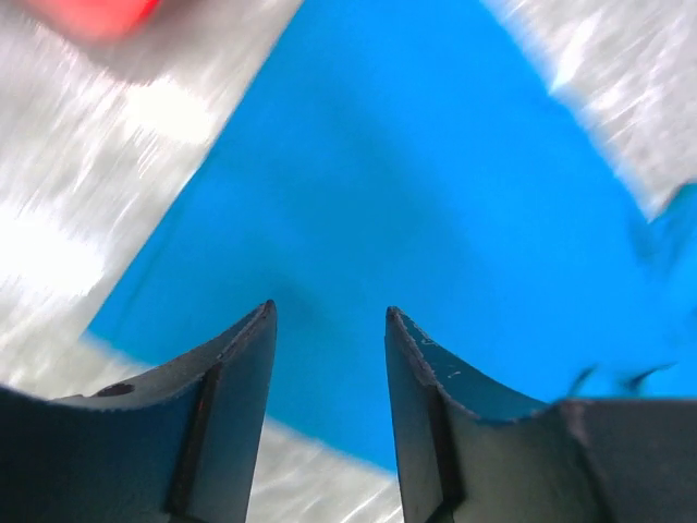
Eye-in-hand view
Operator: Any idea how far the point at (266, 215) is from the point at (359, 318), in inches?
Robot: Measured in 3D, the distance from the point at (266, 215) to the point at (359, 318) is 3.9 inches.
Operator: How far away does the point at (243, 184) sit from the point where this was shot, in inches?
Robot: From where the picture was taken, the point at (243, 184) is about 9.9 inches away.
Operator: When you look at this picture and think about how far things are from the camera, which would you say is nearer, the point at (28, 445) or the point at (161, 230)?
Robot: Measured from the camera, the closer of the point at (28, 445) and the point at (161, 230) is the point at (28, 445).
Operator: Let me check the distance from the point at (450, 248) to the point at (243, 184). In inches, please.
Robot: The distance of the point at (450, 248) from the point at (243, 184) is about 6.2 inches.
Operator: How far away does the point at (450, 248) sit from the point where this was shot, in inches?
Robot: Looking through the camera, the point at (450, 248) is about 12.5 inches away.
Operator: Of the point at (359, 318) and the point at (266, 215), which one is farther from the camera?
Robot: Between the point at (359, 318) and the point at (266, 215), the one that lies farther from the camera is the point at (359, 318).
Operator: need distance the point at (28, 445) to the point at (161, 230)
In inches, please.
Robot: The distance from the point at (28, 445) to the point at (161, 230) is 8.5 inches.
